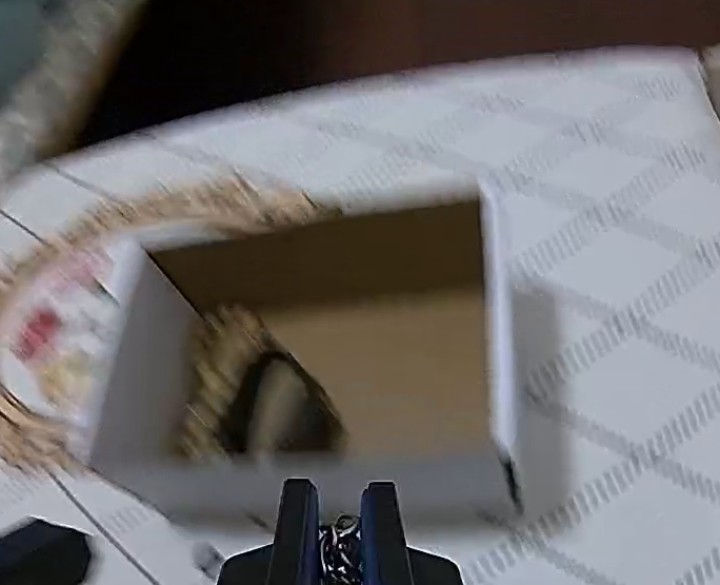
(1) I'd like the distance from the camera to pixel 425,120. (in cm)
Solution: I'd say 41.2 centimeters.
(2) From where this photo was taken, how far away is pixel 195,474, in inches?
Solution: That's 9.6 inches.
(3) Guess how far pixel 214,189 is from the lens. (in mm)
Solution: Estimated at 432 millimeters.
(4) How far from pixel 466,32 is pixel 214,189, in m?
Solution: They're about 0.927 meters apart.
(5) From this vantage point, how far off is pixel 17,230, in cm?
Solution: About 48.5 centimeters.
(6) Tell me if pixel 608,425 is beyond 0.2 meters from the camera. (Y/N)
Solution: Y
